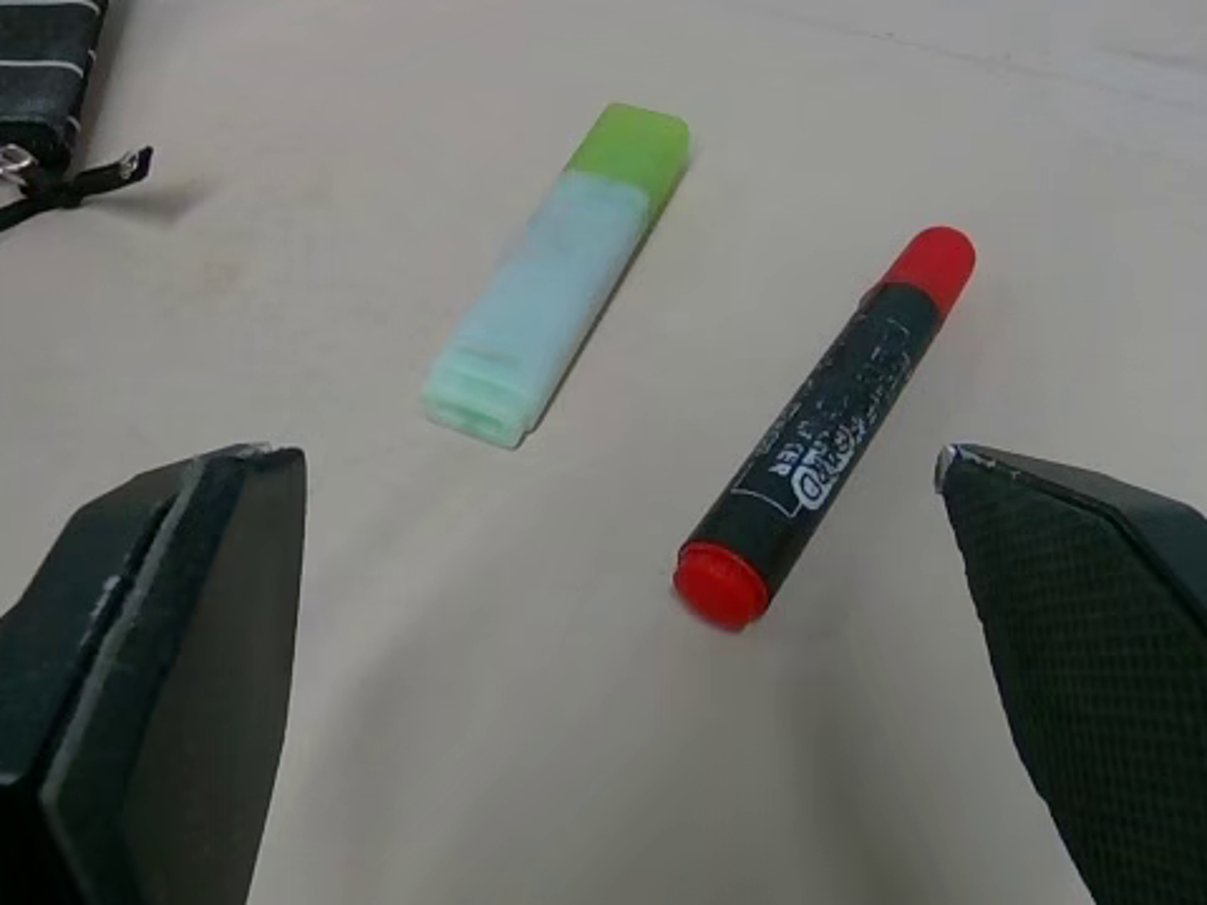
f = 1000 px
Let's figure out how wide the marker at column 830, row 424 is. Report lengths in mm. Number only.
17
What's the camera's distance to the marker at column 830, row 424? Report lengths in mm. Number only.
189
